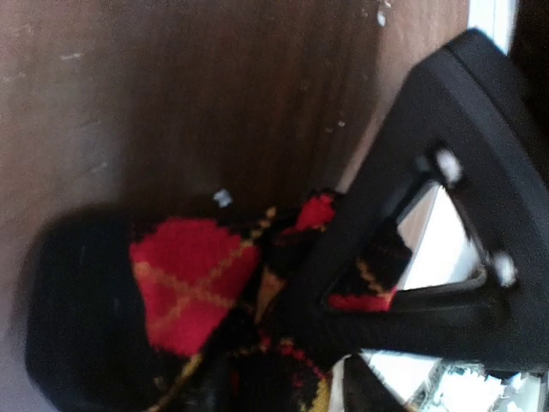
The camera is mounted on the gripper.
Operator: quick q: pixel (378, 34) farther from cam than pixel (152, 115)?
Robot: yes
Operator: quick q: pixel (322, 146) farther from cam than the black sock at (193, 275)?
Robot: yes
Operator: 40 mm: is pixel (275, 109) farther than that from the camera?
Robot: yes
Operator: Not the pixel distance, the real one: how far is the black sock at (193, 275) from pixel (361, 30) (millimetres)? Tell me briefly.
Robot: As the crow flies, the black sock at (193, 275) to pixel (361, 30) is 97 mm.
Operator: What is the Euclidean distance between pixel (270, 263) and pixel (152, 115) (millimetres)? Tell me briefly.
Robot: The vector from pixel (270, 263) to pixel (152, 115) has a length of 51 mm.
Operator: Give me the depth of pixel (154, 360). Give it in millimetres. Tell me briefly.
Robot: From the lens, pixel (154, 360) is about 78 mm away.
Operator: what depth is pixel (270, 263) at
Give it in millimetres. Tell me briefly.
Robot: Looking through the camera, pixel (270, 263) is about 82 mm away.
